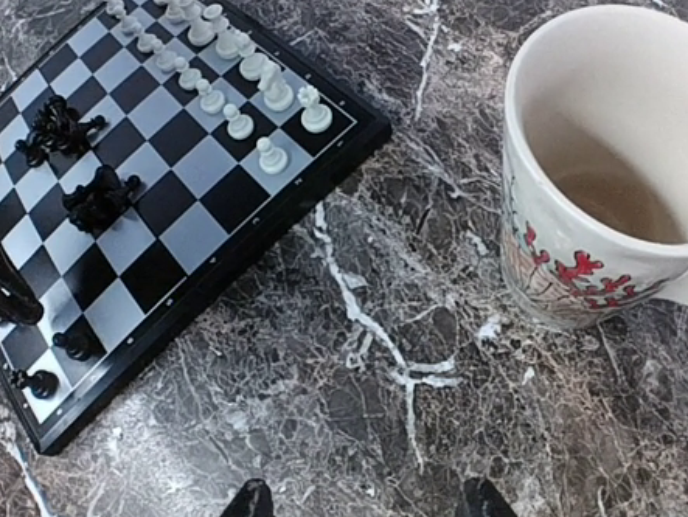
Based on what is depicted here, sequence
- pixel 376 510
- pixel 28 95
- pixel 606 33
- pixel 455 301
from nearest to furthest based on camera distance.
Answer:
1. pixel 606 33
2. pixel 376 510
3. pixel 455 301
4. pixel 28 95

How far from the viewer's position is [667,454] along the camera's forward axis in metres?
0.221

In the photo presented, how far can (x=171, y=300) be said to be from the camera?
0.916ft

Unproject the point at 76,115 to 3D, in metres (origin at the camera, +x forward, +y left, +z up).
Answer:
(0.340, 0.193, 0.100)

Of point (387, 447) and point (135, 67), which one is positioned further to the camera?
point (135, 67)

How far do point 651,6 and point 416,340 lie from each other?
291 millimetres

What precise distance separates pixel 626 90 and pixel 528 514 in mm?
196

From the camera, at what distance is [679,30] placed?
0.144 m

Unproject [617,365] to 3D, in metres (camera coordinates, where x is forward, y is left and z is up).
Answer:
(0.241, -0.137, -0.055)

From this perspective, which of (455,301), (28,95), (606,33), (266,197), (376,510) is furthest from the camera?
(28,95)

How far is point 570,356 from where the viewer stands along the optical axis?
0.248 meters

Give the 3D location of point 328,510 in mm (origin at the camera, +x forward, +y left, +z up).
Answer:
(244, 8, -125)

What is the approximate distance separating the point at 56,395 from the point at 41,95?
23.4 centimetres

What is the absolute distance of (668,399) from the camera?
0.230m

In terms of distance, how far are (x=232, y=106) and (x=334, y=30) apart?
10.7cm

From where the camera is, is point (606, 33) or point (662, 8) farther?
point (662, 8)

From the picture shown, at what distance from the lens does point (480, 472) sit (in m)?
0.238

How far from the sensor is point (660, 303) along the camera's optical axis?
246mm

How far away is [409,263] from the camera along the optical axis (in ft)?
0.919

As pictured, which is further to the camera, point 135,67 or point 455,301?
point 135,67

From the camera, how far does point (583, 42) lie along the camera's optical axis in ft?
0.531

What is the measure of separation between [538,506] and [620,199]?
15.7 cm

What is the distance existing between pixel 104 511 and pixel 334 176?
234mm
